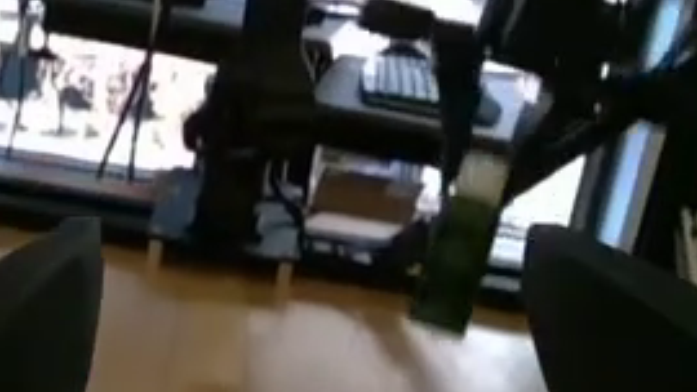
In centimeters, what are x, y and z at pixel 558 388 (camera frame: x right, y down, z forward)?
(2.4, 2.2, 10.3)

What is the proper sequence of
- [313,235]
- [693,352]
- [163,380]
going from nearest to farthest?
[693,352] → [163,380] → [313,235]

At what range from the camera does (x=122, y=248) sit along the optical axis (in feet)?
2.259

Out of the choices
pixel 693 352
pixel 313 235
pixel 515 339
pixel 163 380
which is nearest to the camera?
pixel 693 352

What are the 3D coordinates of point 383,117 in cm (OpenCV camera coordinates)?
(4.1, -10.4, 109.7)

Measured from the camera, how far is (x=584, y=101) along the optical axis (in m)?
0.454

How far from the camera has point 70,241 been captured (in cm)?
9.4

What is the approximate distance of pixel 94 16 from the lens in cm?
110.8

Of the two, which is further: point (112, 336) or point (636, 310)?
point (112, 336)

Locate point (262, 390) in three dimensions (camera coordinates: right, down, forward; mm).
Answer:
(-55, 119, 527)

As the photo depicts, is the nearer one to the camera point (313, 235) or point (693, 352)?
point (693, 352)

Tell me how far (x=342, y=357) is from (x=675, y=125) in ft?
1.094

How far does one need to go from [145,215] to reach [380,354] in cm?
25.0

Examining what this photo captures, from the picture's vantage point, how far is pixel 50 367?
0.278 ft

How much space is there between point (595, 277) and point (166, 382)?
0.451 m

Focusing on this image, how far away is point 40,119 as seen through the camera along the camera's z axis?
2.646 m

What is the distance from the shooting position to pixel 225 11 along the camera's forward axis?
116.9 cm

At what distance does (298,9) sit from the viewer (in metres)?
0.666

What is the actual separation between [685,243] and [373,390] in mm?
308

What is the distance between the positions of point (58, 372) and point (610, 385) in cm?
5.7

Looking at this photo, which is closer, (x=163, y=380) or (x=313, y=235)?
(x=163, y=380)

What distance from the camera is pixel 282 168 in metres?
0.717

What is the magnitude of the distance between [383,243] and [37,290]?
2.156 ft
